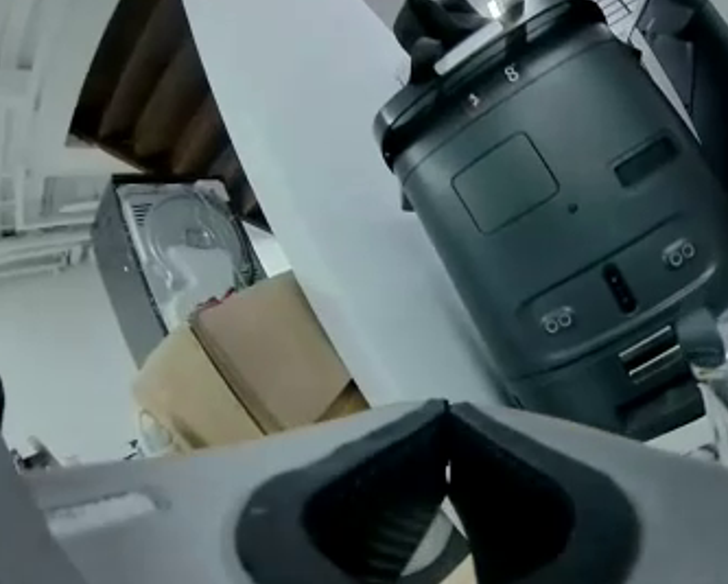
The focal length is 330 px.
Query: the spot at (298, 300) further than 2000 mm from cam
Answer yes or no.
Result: No
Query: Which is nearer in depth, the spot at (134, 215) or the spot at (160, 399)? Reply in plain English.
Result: The spot at (160, 399).
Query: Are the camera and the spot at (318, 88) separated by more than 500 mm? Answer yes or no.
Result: Yes
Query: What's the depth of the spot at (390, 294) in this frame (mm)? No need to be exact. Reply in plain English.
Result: Close to 747 mm.
